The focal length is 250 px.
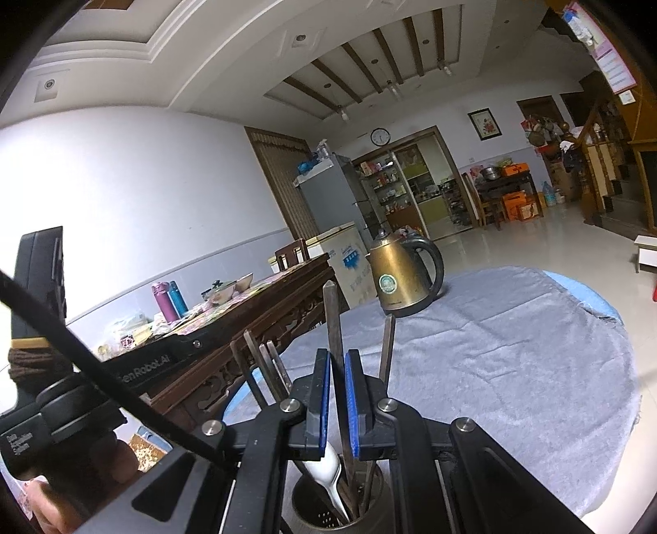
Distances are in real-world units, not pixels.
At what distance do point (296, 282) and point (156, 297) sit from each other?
2.013ft

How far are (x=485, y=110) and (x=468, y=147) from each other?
0.884 m

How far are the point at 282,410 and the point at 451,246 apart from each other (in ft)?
12.790

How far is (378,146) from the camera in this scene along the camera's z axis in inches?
161.38

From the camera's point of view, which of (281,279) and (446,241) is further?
(446,241)

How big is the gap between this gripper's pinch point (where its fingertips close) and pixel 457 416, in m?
0.255

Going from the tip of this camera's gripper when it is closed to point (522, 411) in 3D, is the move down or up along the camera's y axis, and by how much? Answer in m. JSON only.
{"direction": "down", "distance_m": 0.113}

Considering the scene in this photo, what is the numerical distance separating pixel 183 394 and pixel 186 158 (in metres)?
2.055

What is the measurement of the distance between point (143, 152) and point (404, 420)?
2.232 metres

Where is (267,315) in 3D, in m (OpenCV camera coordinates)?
(-0.207, 0.082, 0.789)

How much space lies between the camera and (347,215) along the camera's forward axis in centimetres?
302.4

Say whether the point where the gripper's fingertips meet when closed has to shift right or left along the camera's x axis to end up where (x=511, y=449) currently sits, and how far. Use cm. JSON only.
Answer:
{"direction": "right", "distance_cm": 19.4}

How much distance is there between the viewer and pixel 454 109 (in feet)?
10.744

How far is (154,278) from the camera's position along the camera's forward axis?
4.342 ft

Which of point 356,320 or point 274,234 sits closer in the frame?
point 356,320

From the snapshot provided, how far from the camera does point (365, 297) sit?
8.172 ft

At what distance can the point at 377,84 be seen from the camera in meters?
2.766

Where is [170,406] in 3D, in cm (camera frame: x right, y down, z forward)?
(-36.7, 26.3, 43.9)

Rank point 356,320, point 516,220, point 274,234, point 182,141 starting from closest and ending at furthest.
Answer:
point 356,320
point 182,141
point 274,234
point 516,220

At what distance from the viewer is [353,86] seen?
8.963ft

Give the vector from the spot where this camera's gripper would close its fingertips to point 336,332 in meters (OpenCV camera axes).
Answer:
(0.001, -0.015, -0.004)

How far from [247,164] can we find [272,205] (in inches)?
22.00

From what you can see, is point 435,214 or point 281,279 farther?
point 435,214

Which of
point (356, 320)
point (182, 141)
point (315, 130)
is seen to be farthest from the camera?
point (315, 130)

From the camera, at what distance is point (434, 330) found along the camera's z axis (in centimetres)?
50.8

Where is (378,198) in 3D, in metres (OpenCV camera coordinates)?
(0.879, -1.737, 4.549)

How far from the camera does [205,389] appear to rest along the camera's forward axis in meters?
0.539
